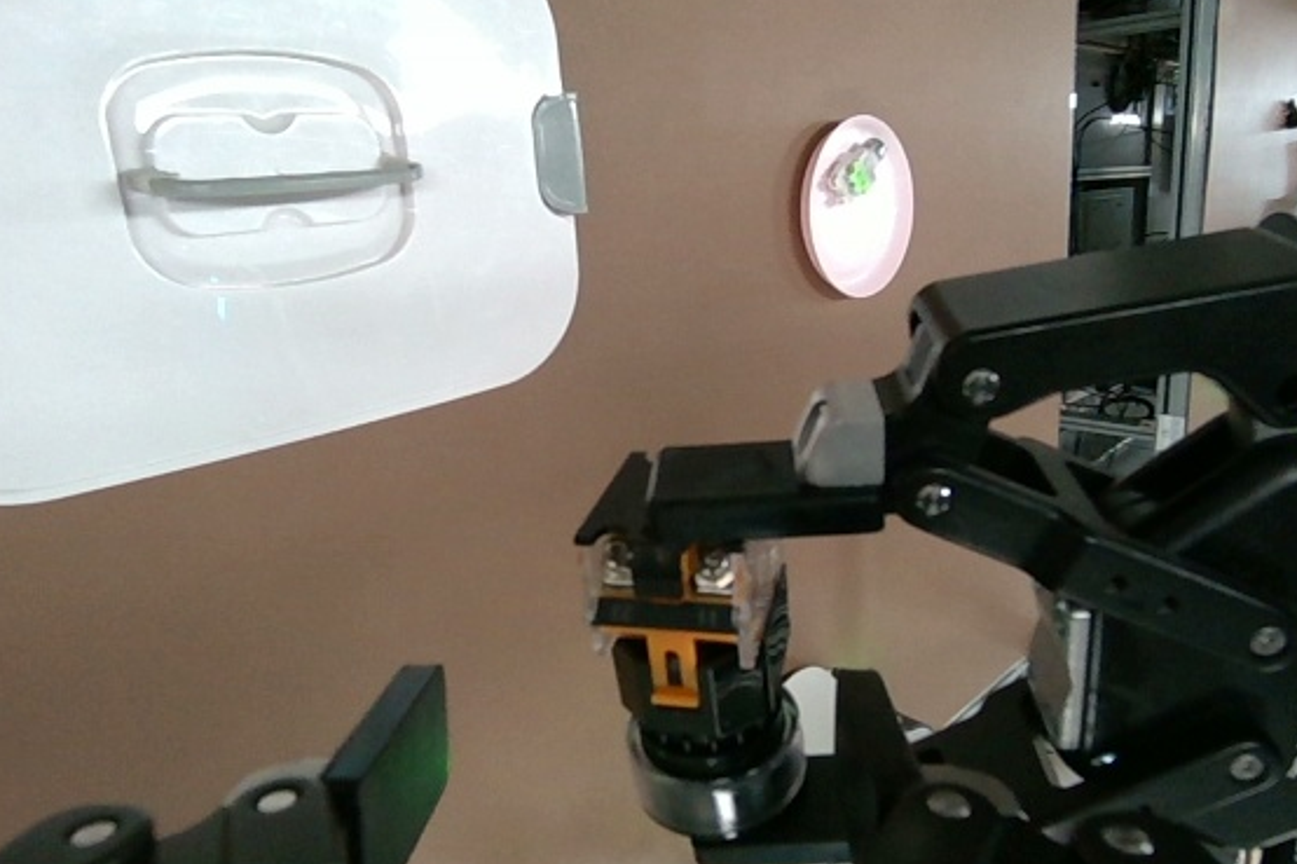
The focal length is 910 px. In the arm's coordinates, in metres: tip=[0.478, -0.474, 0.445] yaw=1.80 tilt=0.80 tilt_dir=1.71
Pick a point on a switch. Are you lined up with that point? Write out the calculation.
Switch: pixel (689, 628)
Where the gripper would land if lowered straight down: (638, 737)
Error right in the picture ≈ -0.005 m (measured in the arm's xy plane; from this camera angle, the point appears right of the landing spot)
Error up in the picture ≈ 0.028 m
Picture right, in the arm's axes = (cos(yaw), sin(yaw)) = (cos(1.80), sin(1.80)) = (-0.227, 0.974)
Picture up, in the arm's axes = (-sin(yaw), cos(yaw)) = (-0.974, -0.227)
Move = error right × picture right + error up × picture up = -0.005 × (-0.227, 0.974) + 0.028 × (-0.974, -0.227) = (-0.026, -0.011) m
New position = tip + move = (0.478, -0.474) + (-0.026, -0.011) = (0.452, -0.485) m
Length of the move = √((-0.026)² + (-0.011)²) = 0.028 m
Lined up (within 0.02 m)? 0.028 ≥ 0.02, so no
